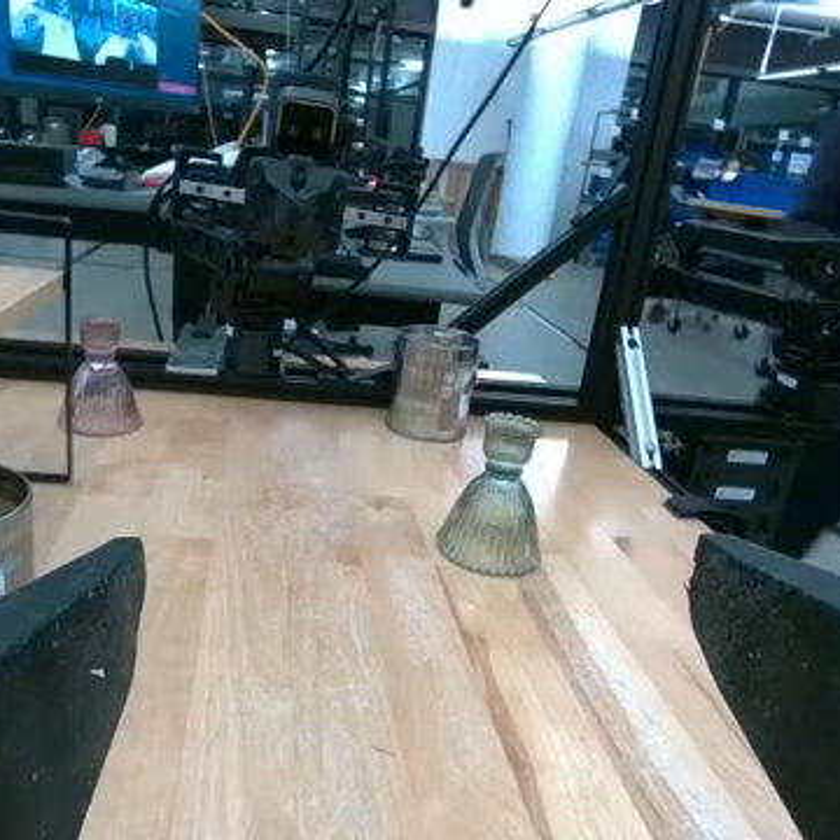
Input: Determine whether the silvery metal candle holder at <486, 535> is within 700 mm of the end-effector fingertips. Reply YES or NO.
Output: YES
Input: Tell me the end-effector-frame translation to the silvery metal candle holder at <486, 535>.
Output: right 83 mm; down 175 mm; forward 338 mm
